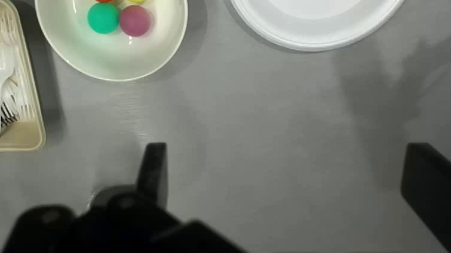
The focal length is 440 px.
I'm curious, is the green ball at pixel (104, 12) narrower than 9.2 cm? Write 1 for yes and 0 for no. 1
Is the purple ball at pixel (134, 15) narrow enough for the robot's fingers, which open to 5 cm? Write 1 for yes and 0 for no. 1
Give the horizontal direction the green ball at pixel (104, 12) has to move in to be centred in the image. Right
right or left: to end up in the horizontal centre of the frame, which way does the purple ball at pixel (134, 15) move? Right
